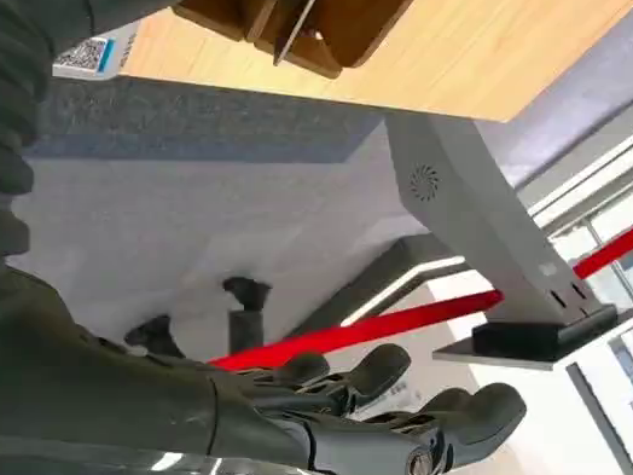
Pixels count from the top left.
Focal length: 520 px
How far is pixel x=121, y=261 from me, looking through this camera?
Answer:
Roughly 229.4 cm
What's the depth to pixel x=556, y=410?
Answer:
Roughly 319.7 cm
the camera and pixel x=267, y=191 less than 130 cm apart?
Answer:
Nope
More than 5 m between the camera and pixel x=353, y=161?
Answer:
Nope
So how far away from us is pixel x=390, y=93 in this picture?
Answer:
Roughly 46.0 cm
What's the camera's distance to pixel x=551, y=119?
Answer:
Roughly 259.8 cm
